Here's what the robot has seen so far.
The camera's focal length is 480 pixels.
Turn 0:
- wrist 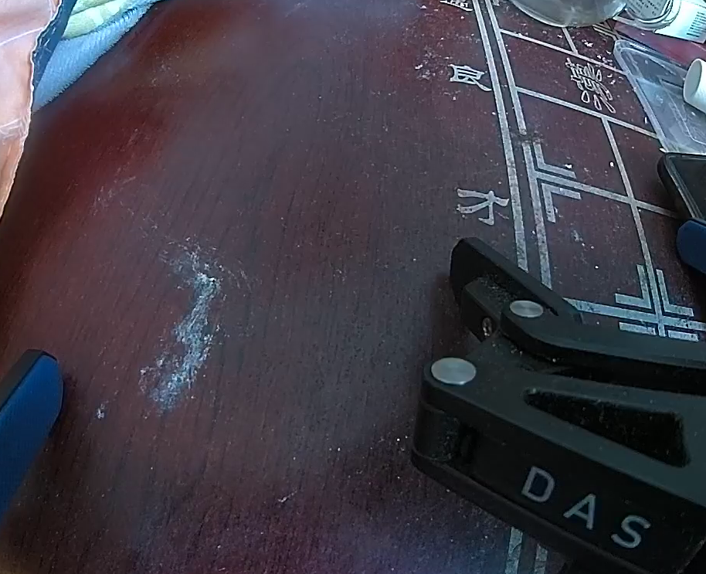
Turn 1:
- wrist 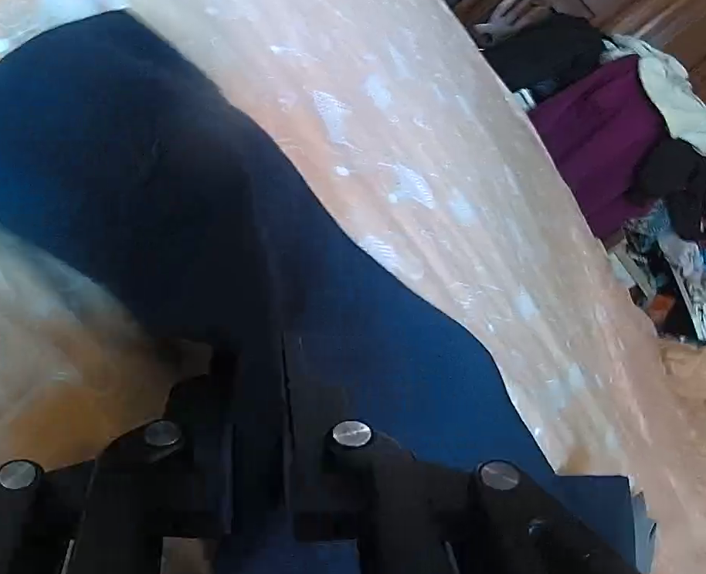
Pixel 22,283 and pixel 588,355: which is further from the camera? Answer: pixel 588,355
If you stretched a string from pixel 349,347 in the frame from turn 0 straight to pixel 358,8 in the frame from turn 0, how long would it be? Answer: 16.7 cm
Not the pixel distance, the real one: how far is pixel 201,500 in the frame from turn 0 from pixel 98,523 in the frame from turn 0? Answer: 2.5 cm
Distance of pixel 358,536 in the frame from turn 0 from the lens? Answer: 9.8 cm
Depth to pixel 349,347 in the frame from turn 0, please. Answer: 12.1 cm
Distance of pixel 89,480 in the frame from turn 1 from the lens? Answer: 6.4 cm
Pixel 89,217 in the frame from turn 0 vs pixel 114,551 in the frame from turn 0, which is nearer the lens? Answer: pixel 114,551 in the frame from turn 0
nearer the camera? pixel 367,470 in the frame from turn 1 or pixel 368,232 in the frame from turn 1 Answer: pixel 367,470 in the frame from turn 1
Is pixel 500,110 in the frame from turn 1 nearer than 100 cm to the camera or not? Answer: yes
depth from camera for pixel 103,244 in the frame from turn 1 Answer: 9.9 cm
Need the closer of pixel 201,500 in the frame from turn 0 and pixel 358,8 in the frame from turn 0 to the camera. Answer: pixel 201,500 in the frame from turn 0
